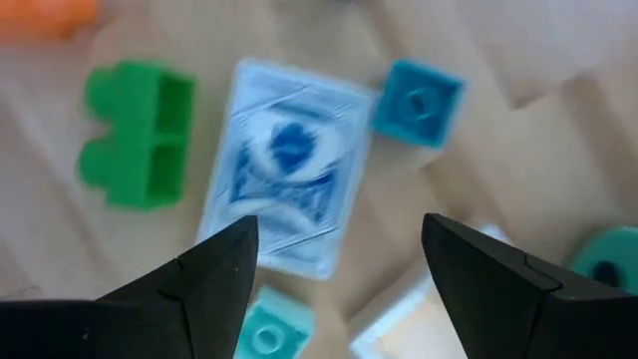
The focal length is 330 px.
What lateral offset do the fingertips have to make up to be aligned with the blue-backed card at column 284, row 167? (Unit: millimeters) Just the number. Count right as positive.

-26

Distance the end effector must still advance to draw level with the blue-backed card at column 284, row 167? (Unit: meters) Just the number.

0.047

